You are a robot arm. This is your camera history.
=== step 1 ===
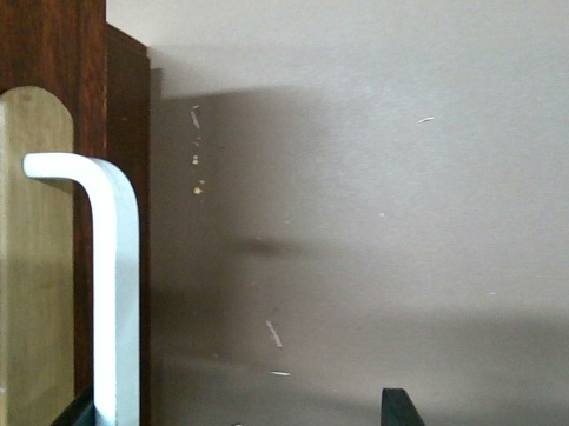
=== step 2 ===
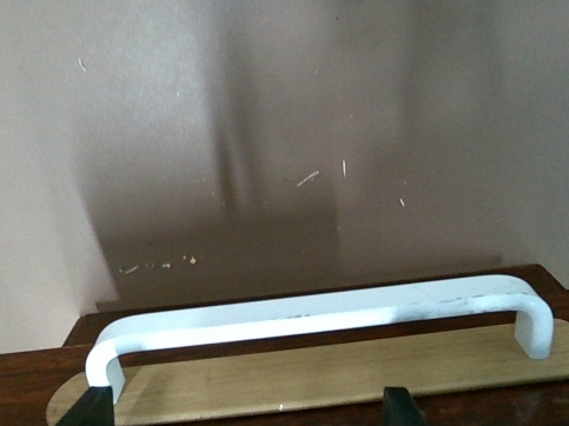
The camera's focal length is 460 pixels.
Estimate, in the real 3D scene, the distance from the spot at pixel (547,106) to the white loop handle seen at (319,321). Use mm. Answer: 218 millimeters
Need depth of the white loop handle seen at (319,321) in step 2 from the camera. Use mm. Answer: 156 millimeters
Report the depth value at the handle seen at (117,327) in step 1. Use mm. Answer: 129 millimeters
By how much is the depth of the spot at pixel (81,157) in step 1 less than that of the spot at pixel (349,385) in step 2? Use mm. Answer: 35 millimeters
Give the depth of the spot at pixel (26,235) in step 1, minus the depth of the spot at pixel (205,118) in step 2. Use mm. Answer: -129 millimeters
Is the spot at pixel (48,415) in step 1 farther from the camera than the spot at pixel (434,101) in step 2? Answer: no
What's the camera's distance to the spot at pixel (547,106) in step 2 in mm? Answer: 280 millimeters
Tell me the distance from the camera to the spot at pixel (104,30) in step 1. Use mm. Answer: 184 millimeters
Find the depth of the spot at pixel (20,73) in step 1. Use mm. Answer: 150 millimeters
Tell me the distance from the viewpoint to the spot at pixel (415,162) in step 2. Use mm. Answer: 293 millimeters
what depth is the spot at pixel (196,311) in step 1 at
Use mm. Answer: 285 millimeters
